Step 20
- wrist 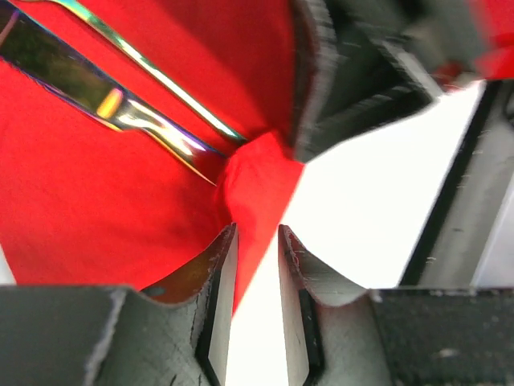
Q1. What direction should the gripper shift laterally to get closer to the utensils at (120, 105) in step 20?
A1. left

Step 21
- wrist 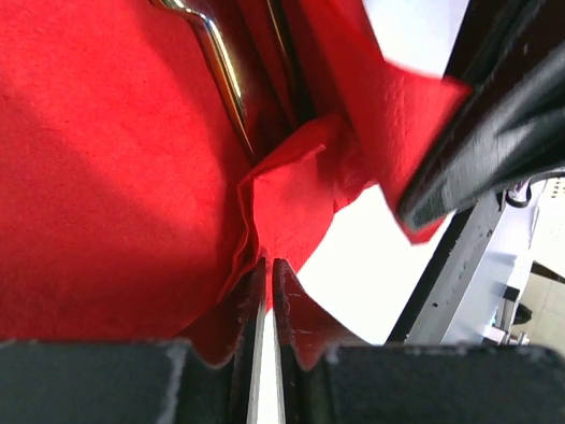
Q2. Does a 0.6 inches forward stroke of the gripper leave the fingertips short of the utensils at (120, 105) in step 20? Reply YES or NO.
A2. YES

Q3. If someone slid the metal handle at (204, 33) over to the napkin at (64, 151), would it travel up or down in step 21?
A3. down

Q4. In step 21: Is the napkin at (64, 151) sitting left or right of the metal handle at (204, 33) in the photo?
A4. left

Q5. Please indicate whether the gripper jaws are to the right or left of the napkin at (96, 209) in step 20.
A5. right

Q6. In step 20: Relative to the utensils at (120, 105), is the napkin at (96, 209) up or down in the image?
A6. down

